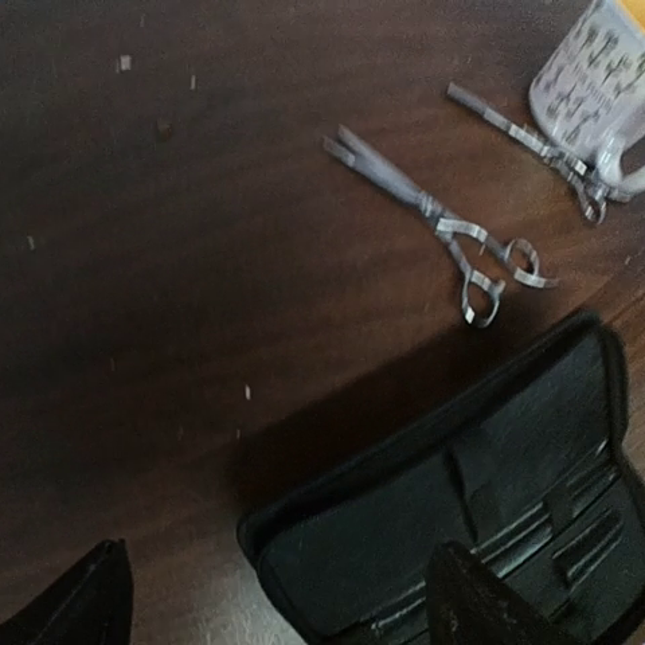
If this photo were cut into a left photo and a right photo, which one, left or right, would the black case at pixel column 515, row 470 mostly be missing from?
left
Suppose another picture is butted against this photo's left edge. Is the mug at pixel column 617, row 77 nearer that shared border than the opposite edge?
no
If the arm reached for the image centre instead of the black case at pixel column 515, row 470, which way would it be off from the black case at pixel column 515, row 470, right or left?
left
